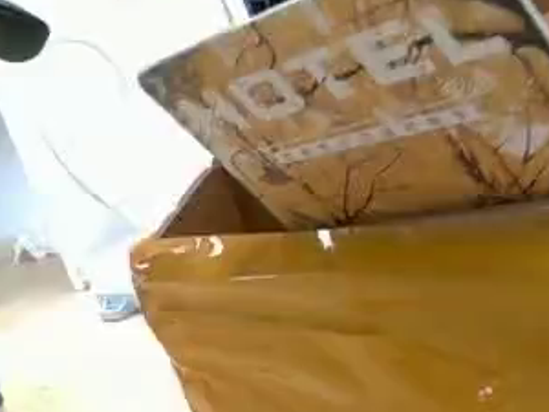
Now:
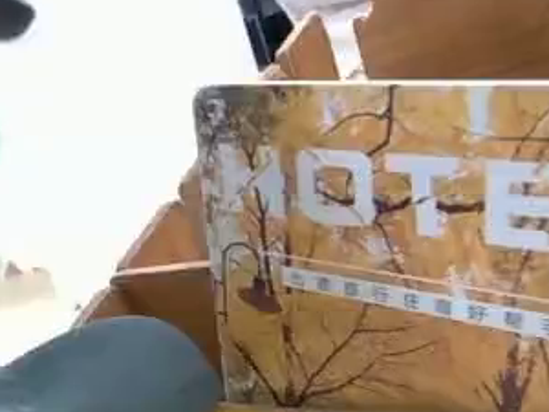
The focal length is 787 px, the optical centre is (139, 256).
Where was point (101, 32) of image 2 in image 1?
[105, 17]
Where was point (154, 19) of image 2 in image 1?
[157, 2]
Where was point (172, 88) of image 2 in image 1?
hidden
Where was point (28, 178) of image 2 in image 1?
[38, 164]
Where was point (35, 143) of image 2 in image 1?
[44, 129]
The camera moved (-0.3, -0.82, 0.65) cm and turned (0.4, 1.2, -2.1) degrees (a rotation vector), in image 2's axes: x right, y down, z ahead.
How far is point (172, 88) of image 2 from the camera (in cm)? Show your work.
Match in image 1: hidden, so can't triangulate
Depth by eye ≈ 51.6 cm
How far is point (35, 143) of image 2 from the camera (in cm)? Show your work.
Match in image 1: (44, 129)
Lens distortion: small
Without the rotation = (44, 129) rotated by (-0.4, -1.2, 2.1) degrees = (32, 131)
Disparity in y = 131 − 143 = -12 px
Pixels from centre = 131 − 256 = -125 px
Depth = (focal length × move down − pixels from centre × move ahead) ÷ disparity = (787 × (-0.82) − (-125) × 0.65) ÷ (-12) = (-645.34 − (-81.25)) ÷ (-12) = -564.09 ÷ (-12) = 47.0 cm
